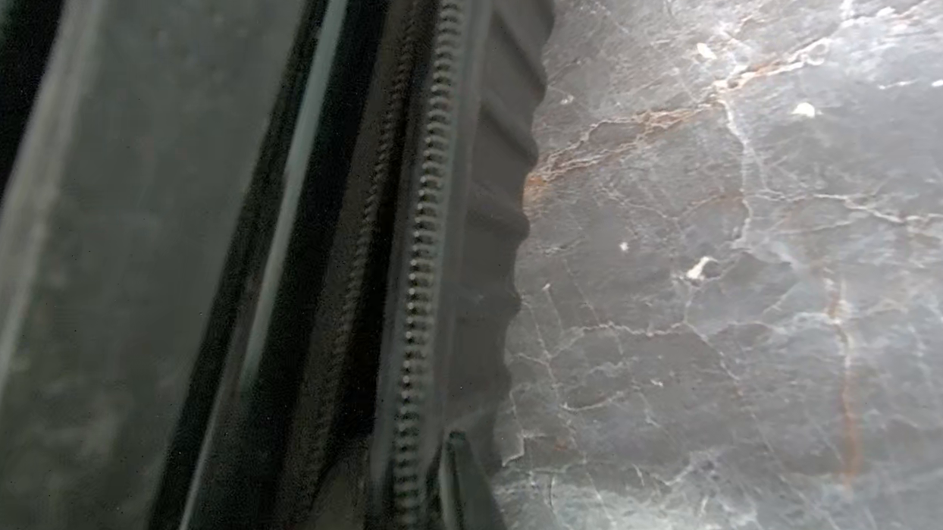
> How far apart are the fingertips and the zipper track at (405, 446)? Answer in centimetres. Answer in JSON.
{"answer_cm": 2.9}
